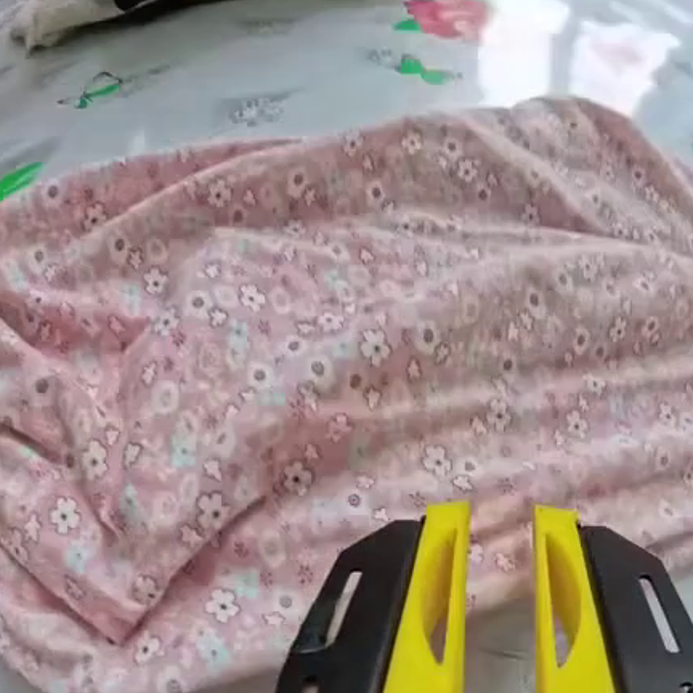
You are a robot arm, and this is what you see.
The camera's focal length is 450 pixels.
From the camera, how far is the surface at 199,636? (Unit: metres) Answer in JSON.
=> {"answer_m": 0.138}
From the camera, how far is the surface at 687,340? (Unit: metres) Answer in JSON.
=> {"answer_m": 0.213}
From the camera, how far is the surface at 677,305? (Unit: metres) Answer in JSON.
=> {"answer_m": 0.217}
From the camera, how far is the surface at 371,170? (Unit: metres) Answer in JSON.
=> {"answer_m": 0.241}
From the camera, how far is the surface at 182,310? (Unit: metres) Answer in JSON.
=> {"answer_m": 0.192}
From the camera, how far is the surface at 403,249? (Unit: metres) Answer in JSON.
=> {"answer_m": 0.228}
